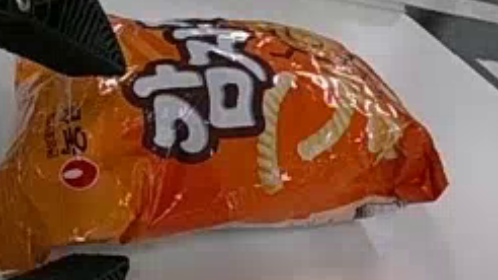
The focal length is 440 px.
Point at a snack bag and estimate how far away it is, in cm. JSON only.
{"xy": [250, 130], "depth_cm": 20.1}
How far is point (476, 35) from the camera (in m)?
3.737
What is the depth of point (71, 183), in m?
0.168
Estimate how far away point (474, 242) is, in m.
0.301
